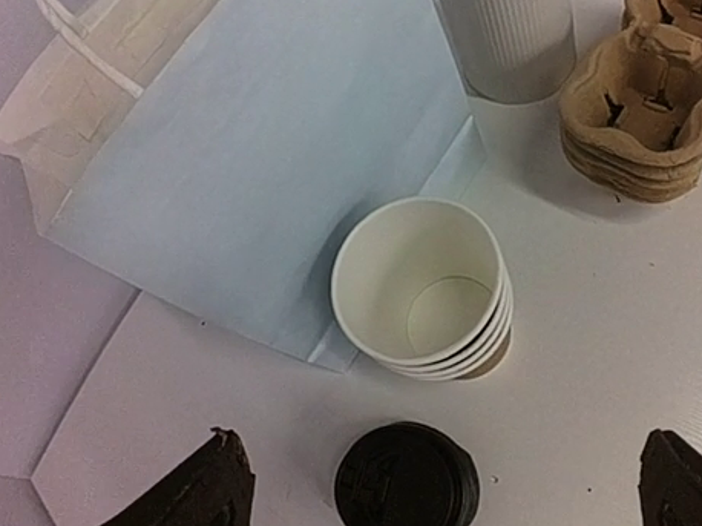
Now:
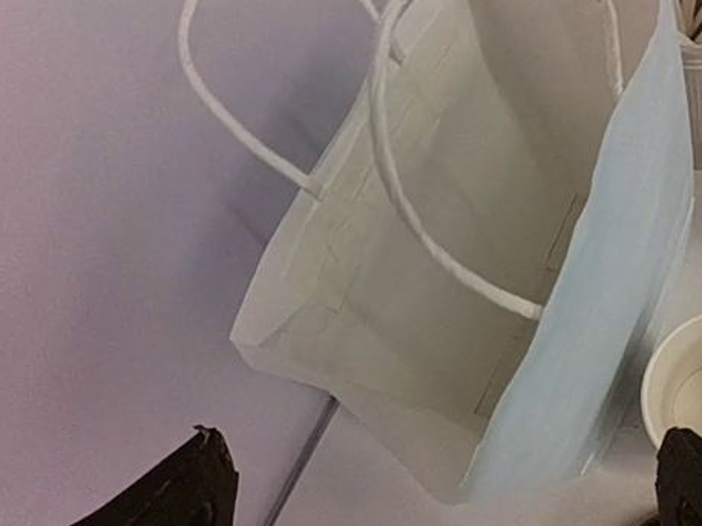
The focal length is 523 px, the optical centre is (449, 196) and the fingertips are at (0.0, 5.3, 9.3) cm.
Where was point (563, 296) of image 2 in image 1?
[173, 91]
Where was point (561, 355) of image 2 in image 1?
[181, 156]
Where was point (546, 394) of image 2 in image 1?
[168, 192]
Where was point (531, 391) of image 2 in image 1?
[139, 169]
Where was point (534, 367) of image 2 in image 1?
[138, 143]
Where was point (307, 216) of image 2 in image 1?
[69, 50]
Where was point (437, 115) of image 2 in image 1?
out of view
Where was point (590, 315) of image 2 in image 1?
[230, 139]
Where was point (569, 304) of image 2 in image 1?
[181, 104]
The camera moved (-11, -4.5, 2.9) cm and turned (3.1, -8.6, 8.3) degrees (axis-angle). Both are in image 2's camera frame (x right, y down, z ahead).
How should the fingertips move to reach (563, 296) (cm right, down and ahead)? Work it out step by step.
Same point in image 1: (173, 91)
Lens distortion: too large to triangulate
Estimated depth: about 15.1 cm
Right of the camera: about 3.4 cm
Down from the camera: about 3.0 cm
From the fingertips = (right, down, depth) - fingertips = (3.4, 3.0, 15.1) - (0.0, 5.3, 9.3) = (3.4, -2.3, 5.8) cm
Between the fingers? no
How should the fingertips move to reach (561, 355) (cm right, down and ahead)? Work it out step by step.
Same point in image 1: (181, 156)
Lens distortion: too large to triangulate
Estimated depth: about 16.5 cm
Right of the camera: about 3.7 cm
Down from the camera: about 5.2 cm
From the fingertips = (right, down, depth) - fingertips = (3.7, 5.2, 16.5) - (0.0, 5.3, 9.3) = (3.7, -0.1, 7.2) cm
Between the fingers? no
